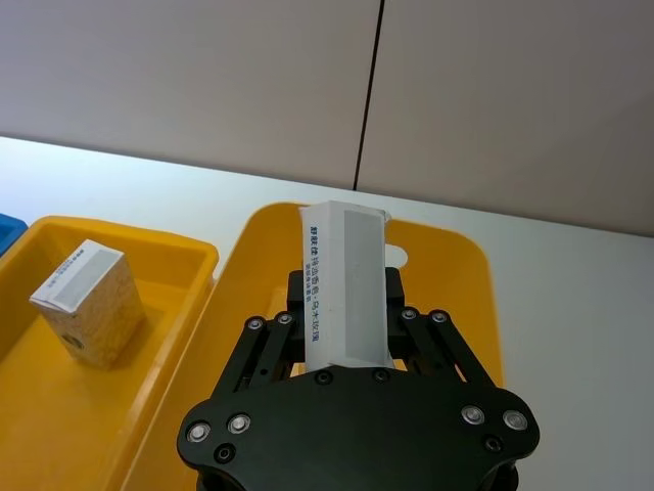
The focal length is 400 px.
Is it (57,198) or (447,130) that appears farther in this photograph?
(57,198)

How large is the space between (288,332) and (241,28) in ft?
1.262

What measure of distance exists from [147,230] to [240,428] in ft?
1.034

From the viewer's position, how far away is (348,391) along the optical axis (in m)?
0.116

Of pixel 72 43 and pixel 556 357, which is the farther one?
pixel 72 43

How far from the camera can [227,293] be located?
12.31 inches

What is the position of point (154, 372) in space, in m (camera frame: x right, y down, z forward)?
(-0.123, 0.090, 0.281)

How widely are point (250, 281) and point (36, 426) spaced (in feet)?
0.665

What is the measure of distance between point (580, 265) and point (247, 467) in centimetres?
50.4

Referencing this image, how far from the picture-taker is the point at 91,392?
13.31 inches

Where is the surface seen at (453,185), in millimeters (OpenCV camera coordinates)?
(156, -74, 504)

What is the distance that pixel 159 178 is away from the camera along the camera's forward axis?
0.542 m

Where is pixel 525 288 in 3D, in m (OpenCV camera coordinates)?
(0.224, 0.051, 0.455)

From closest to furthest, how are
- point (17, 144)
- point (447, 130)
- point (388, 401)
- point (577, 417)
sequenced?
point (388, 401), point (577, 417), point (447, 130), point (17, 144)

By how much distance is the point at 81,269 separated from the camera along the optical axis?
11.80 inches

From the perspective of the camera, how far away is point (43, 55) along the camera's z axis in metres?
0.494

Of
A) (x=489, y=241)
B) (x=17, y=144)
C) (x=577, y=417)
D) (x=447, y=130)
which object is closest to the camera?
(x=577, y=417)

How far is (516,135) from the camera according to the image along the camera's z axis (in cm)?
43.5

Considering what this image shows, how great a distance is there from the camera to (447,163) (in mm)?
482

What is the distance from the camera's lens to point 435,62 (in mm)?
400

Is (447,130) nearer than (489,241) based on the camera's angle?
Yes

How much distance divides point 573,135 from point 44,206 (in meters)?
0.621

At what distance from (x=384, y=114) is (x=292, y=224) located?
0.182 meters
